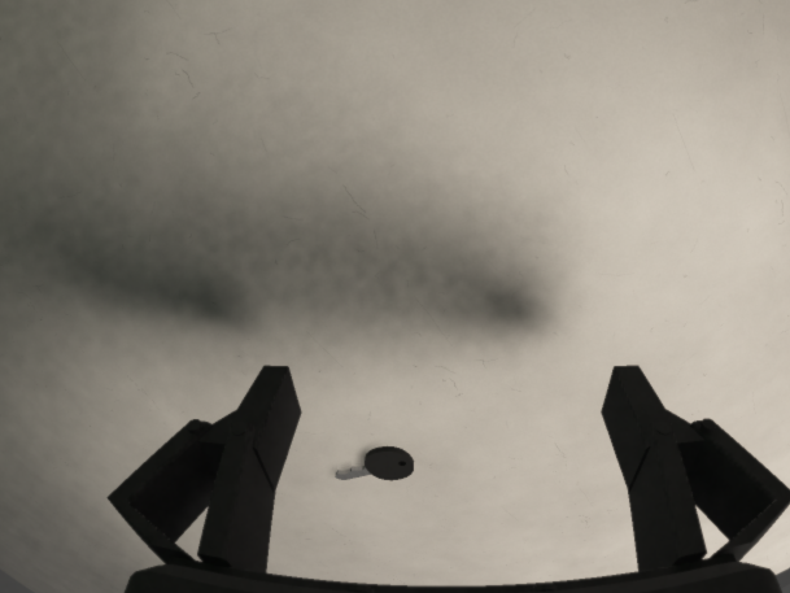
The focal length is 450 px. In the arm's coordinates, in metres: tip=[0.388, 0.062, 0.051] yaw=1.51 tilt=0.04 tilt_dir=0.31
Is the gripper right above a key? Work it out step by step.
Key: pixel (382, 465)
Going straight down, the gripper lands at: (449, 329)
Error right in the image ≈ -0.034 m
Error up in the image ≈ -0.082 m
Image right, in the arm's axes = (cos(yaw), sin(yaw)) = (cos(1.51), sin(1.51)) = (0.061, 0.998)
Image up, in the arm's axes = (-sin(yaw), cos(yaw)) = (-0.998, 0.061)
Move = error right * image right + error up * image up = -0.034 * (0.061, 0.998) + (-0.082) * (-0.998, 0.061) = (0.080, -0.039) m
Target = tip + move = (0.388, 0.062) + (0.080, -0.039) = (0.468, 0.023) m
Distance to move = sqrt(0.080^2 + (-0.039)^2) = 0.089 m
Lined up (within 0.02 m)? 0.089 >= 0.02, so no
